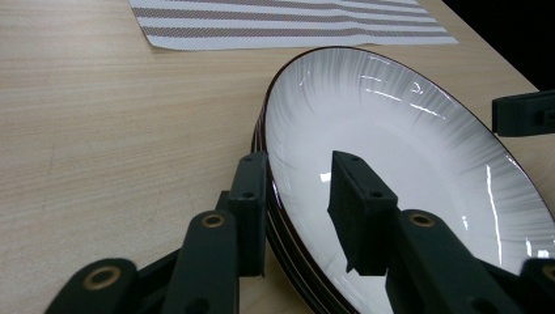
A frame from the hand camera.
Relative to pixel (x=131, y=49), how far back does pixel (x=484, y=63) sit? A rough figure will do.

About 24 centimetres

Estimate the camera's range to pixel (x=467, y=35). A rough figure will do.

About 46 centimetres

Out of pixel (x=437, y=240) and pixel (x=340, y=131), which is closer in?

Pixel (x=437, y=240)

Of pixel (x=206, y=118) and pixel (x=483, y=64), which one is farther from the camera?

Pixel (x=483, y=64)

